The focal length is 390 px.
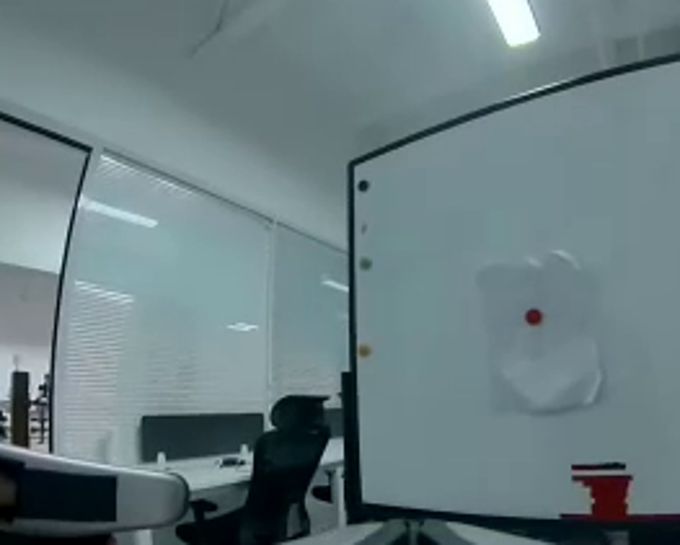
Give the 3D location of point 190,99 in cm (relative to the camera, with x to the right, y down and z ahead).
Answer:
(-104.0, -119.0, 262.1)

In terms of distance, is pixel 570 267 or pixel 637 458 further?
pixel 570 267

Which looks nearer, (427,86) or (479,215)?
(479,215)

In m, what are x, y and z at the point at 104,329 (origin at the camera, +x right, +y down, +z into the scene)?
(-1.204, 0.256, 1.887)

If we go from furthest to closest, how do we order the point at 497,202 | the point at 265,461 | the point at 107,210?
the point at 107,210 > the point at 265,461 > the point at 497,202

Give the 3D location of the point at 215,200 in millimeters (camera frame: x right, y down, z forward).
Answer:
(-806, -475, 2562)

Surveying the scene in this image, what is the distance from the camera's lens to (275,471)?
152.4 cm

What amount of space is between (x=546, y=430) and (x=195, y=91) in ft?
9.596

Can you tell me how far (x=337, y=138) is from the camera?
3658 mm

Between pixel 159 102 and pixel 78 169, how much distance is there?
0.732m

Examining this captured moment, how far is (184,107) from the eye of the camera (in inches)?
101.44

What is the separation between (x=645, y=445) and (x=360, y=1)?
2.962 m

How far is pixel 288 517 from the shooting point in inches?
62.07

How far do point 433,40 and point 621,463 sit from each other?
3055mm

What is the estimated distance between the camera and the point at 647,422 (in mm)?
483

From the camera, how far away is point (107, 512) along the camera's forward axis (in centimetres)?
13.2

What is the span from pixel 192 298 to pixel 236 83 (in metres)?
1.697

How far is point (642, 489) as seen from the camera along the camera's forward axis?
1.493 feet

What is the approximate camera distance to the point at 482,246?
772mm

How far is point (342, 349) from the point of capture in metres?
3.088

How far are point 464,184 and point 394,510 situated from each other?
742 millimetres

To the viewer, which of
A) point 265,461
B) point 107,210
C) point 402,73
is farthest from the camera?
point 402,73

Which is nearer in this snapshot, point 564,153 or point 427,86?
point 564,153
